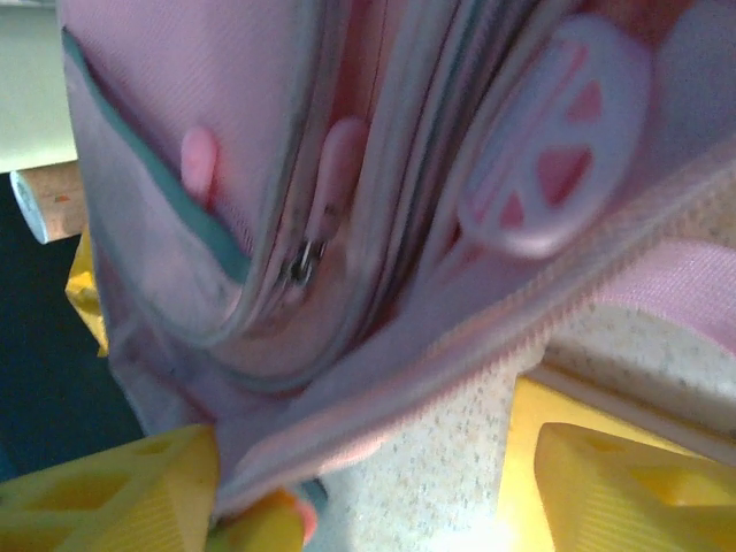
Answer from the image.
(1) Which is the closer of the two, the spot at pixel (146,459) or the spot at pixel (495,438)?
(a) the spot at pixel (495,438)
(b) the spot at pixel (146,459)
Solution: (b) the spot at pixel (146,459)
(2) Which lies at a shorter distance from the camera: the spot at pixel (12,399) or the spot at pixel (359,47)?
(a) the spot at pixel (12,399)
(b) the spot at pixel (359,47)
Solution: (b) the spot at pixel (359,47)
(3) The spot at pixel (1,305) closer than 100cm to the lens?
(a) Yes
(b) No
Solution: (a) Yes
(4) Estimate depth: the spot at pixel (506,51).
(a) 9cm
(b) 3cm
(c) 5cm
Solution: (a) 9cm
(5) What's the 3D distance the spot at pixel (506,51) to the spot at pixel (1,305)?
(a) 100cm
(b) 147cm
(c) 68cm
(d) 217cm
Solution: (c) 68cm
